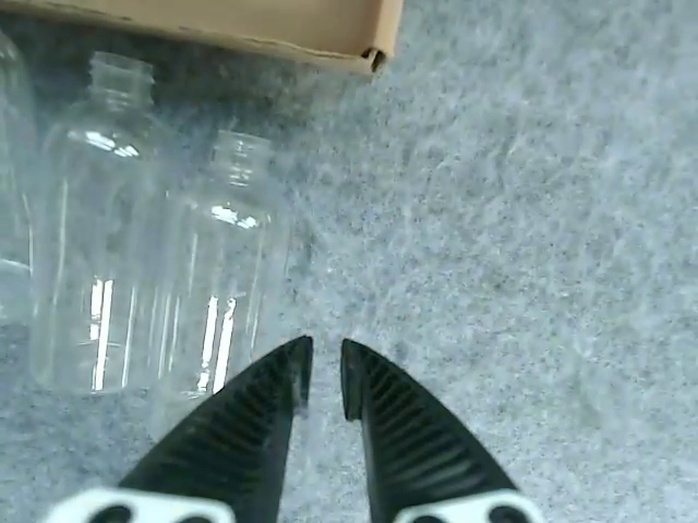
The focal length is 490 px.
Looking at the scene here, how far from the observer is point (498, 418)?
210mm

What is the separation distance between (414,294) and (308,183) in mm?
61

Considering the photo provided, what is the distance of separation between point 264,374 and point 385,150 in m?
0.102

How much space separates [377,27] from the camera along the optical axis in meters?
0.134

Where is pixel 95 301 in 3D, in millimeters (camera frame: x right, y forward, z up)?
(-104, 194, -15)

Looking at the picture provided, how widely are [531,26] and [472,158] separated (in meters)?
0.049

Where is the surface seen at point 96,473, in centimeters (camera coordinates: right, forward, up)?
(-11.5, 21.3, -9.1)

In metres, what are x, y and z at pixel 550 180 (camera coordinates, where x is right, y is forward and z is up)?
(0.071, 0.187, 0.031)

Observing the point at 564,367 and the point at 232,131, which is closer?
the point at 232,131

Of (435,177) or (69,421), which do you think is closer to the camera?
(435,177)

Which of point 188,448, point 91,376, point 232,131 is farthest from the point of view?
point 91,376

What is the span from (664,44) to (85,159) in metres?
0.215

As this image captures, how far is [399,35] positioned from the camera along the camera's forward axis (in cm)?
17.4

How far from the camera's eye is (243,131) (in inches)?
7.12

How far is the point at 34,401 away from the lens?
0.205 m

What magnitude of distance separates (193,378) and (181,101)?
0.109 metres

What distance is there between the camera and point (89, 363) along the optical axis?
0.656 feet

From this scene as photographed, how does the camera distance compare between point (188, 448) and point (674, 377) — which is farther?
point (674, 377)

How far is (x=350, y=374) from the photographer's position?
0.123m

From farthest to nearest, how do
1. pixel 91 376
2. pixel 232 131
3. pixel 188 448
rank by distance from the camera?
pixel 91 376 > pixel 232 131 > pixel 188 448

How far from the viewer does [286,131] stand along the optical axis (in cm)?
18.1

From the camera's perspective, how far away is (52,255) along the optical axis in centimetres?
18.9

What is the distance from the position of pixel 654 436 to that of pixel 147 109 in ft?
0.803
